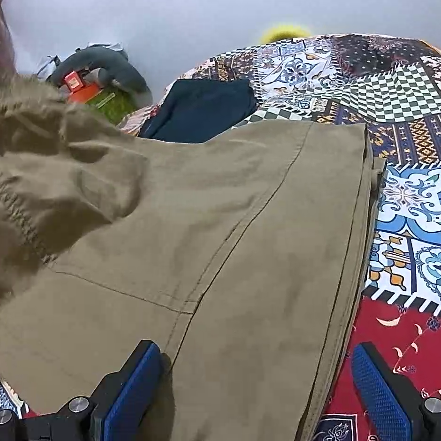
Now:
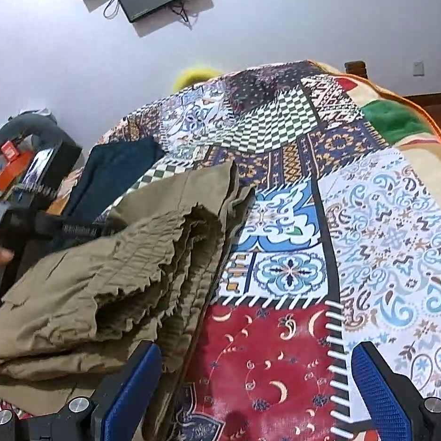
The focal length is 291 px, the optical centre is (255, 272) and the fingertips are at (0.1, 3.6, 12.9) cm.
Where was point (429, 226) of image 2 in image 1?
out of view
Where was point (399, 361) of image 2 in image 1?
out of view
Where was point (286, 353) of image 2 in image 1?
out of view
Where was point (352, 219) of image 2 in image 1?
out of view
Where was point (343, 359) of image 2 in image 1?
out of view
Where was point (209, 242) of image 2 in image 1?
[356, 210]
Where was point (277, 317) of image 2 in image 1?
out of view
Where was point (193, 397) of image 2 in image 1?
[355, 435]
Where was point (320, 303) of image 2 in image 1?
out of view
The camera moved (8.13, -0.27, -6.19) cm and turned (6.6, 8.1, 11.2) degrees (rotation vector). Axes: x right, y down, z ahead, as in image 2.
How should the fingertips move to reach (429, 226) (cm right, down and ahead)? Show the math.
In image 1: out of view, so can't triangulate
Depth ≈ 18.9 cm
Right of the camera ≈ 13.1 cm
Down from the camera ≈ -3.5 cm
From the fingertips = (right, down, depth) − fingertips = (13.1, -3.5, 18.9) − (0.1, 3.6, 12.9) = (13.0, -7.1, 6.0) cm
Between the fingers? no
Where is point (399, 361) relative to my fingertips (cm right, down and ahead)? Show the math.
In image 1: out of view, so can't triangulate
Depth ≈ 14.4 cm
Right of the camera ≈ 8.2 cm
Down from the camera ≈ 5.0 cm
From the fingertips = (right, down, depth) − fingertips = (8.2, 5.0, 14.4) − (0.1, 3.6, 12.9) = (8.1, 1.4, 1.5) cm
Between the fingers? no
